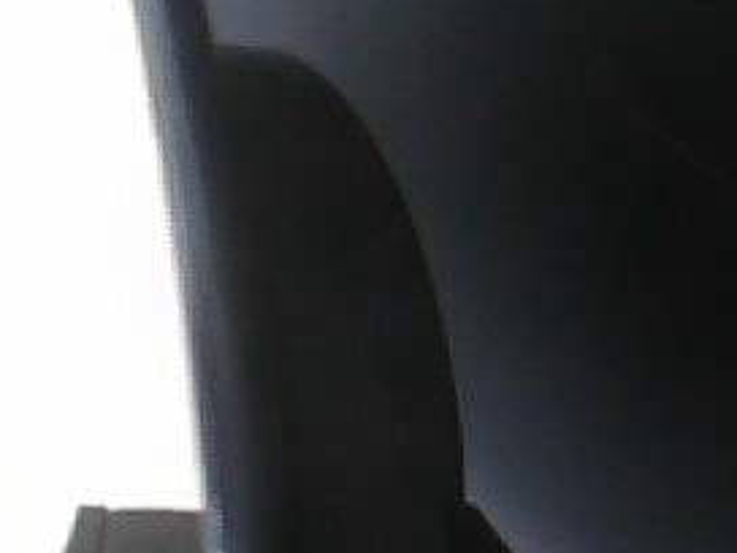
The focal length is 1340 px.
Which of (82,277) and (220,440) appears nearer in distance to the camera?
(220,440)

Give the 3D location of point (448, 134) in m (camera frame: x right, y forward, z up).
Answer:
(0.014, 0.228, 0.024)

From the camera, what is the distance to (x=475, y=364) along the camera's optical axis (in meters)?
0.21

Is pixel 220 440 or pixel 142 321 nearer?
pixel 220 440

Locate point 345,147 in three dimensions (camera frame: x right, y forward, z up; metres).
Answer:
(-0.002, 0.117, 0.011)

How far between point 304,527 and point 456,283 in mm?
140

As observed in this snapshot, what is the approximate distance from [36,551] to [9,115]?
0.08 metres

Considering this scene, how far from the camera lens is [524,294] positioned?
0.718 feet

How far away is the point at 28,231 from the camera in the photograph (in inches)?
9.09

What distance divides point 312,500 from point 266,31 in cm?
17.7

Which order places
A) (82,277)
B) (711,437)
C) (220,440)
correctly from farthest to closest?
(82,277) > (711,437) > (220,440)

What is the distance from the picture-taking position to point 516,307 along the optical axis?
22.1cm

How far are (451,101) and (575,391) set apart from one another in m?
0.05

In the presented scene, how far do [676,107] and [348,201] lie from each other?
92 millimetres

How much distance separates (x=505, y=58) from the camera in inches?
8.50

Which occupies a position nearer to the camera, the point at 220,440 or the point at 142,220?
the point at 220,440

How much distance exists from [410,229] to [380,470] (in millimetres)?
28

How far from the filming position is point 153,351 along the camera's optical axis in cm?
21.0

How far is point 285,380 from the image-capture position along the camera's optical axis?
0.09 meters

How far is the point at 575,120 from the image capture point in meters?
0.21

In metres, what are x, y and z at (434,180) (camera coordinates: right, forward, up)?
(0.011, 0.231, 0.017)

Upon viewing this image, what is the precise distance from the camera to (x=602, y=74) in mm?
200

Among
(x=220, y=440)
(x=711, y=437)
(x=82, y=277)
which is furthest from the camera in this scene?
(x=82, y=277)
